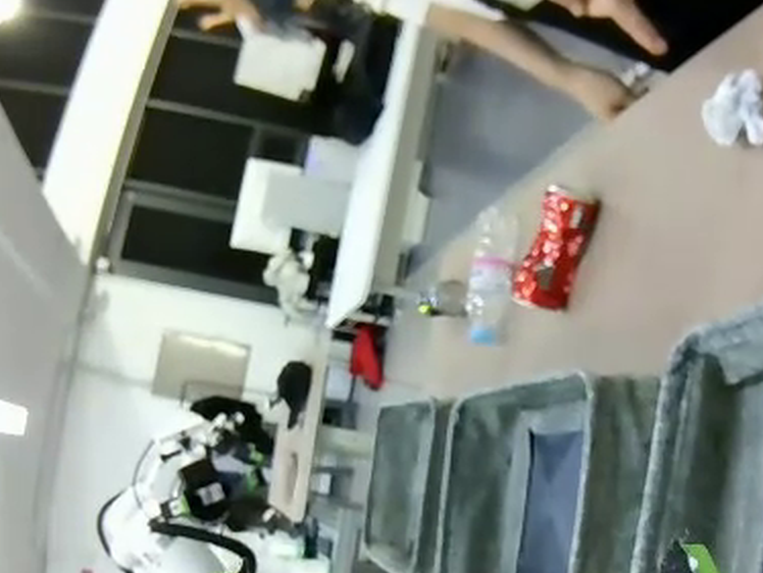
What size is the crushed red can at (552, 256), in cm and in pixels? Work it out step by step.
Real size ≈ 12.1 cm
Opposite edges: (534, 307), (575, 194)
Apparent size = sqrt((575 - 534)^2 + (307 - 194)^2) = 120 px
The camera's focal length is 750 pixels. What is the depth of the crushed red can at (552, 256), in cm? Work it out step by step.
Distance from the camera = focal length * real size / apparent size = 750 * 12.1 / 120 = 75.6 cm
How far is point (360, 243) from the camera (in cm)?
207.3
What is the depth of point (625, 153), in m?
0.685
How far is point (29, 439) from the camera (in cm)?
468.2
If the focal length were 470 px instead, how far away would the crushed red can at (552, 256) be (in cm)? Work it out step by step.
Distance from the camera = focal length * real size / apparent size = 470 * 12.1 / 120 = 47.4 cm
